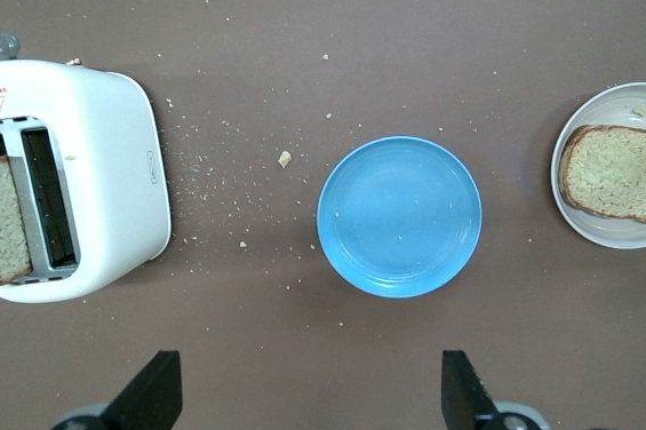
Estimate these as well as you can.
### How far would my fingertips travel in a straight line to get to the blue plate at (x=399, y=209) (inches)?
~15.5 inches

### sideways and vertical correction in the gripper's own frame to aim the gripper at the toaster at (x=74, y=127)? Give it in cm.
Left 22.3 centimeters / up 9.9 centimeters

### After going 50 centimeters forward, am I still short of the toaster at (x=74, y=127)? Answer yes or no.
No

